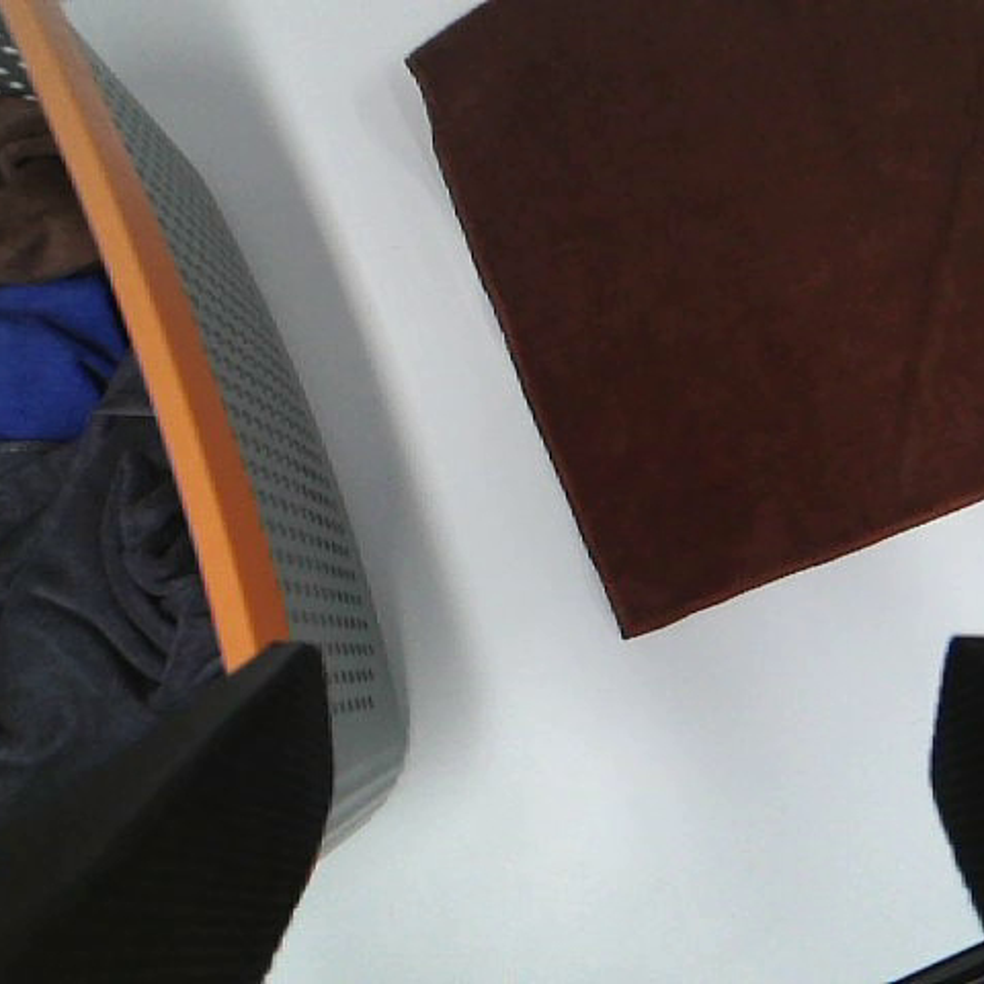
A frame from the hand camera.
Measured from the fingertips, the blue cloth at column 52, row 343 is 38 centimeters away.
